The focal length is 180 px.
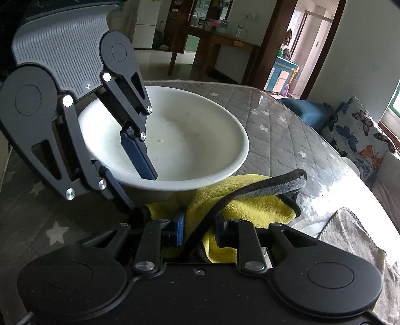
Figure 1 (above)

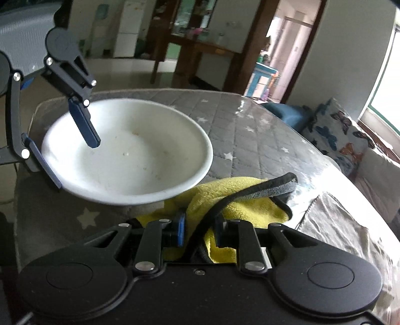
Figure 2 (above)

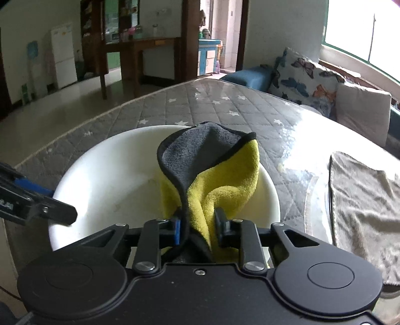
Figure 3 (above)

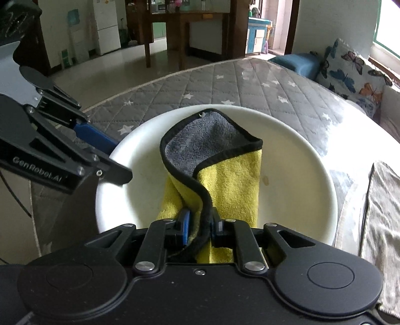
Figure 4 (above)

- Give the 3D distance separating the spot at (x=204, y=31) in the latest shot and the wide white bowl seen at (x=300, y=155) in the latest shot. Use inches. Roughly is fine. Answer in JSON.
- {"result_in": 105}
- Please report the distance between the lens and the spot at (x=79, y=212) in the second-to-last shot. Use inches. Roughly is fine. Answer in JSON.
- {"result_in": 6}
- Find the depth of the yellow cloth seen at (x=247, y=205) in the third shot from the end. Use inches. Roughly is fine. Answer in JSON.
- {"result_in": 6}
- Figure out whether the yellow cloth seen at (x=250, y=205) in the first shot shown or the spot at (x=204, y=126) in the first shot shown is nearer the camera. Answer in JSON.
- {"result": "yellow cloth seen at (x=250, y=205) in the first shot shown"}
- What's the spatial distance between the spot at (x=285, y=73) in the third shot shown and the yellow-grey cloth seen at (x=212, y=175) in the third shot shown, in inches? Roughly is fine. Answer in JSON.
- {"result_in": 63}
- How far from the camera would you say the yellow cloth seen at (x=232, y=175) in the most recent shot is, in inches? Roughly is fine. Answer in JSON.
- {"result_in": 7}
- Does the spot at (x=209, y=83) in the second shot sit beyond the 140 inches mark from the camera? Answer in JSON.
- {"result": false}
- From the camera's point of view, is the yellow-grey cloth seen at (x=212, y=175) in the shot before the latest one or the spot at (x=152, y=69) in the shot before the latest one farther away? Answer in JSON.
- {"result": "spot at (x=152, y=69) in the shot before the latest one"}
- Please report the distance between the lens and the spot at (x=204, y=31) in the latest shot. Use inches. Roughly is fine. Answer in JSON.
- {"result_in": 83}
